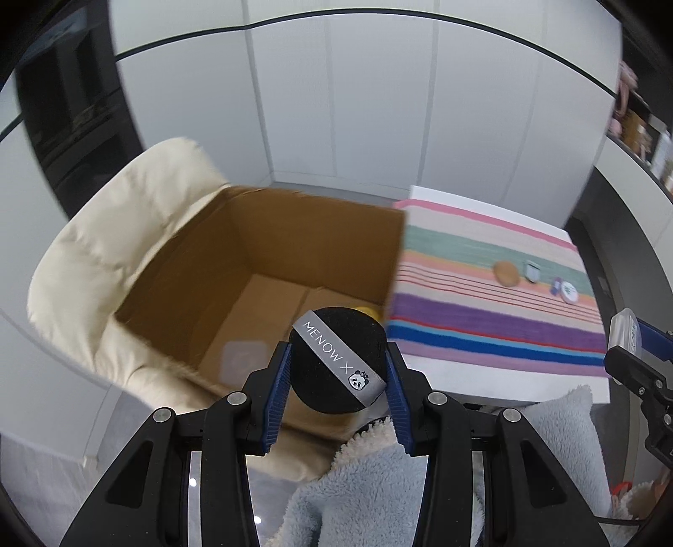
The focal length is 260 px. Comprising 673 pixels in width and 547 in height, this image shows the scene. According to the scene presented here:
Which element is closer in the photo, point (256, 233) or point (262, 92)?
point (256, 233)

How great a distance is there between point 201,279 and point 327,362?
1.180 ft

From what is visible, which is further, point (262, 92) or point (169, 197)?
point (262, 92)

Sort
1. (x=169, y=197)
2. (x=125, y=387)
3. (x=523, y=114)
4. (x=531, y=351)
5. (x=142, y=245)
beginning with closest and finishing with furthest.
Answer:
(x=125, y=387) → (x=531, y=351) → (x=142, y=245) → (x=169, y=197) → (x=523, y=114)

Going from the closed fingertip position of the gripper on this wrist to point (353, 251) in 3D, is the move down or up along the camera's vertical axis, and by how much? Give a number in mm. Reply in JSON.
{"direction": "up", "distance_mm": 86}

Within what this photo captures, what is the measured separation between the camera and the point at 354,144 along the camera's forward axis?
1.190 meters

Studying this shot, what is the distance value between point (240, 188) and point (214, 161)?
0.870 meters

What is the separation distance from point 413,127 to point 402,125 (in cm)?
5.1

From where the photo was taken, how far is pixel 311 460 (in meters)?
0.250

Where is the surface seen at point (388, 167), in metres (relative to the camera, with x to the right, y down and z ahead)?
(0.283, -0.612, 1.228)

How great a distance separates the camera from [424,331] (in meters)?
0.404

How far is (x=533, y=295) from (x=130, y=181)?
2.822 feet

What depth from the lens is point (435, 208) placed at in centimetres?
60.1

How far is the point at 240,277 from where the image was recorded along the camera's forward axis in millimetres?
499

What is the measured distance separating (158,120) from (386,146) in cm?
103.8

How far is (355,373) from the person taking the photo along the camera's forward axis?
0.105m

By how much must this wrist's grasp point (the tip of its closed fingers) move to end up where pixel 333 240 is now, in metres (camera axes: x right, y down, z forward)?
(-0.001, -0.103, 0.266)

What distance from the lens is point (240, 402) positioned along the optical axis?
0.072 metres

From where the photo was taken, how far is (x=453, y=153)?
40.66 inches

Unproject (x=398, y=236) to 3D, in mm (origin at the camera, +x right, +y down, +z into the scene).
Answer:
(89, -66, 344)

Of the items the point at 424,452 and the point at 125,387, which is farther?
the point at 125,387

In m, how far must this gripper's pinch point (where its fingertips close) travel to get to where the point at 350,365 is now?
0.023

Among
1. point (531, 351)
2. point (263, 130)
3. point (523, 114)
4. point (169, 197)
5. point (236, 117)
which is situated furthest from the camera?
point (263, 130)

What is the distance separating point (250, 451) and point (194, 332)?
0.408 m

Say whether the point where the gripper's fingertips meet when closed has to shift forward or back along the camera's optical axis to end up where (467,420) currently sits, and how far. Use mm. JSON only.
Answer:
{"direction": "back", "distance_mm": 69}

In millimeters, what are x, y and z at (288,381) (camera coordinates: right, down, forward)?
(-20, 43, 109)

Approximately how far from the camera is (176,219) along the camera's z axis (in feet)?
1.528
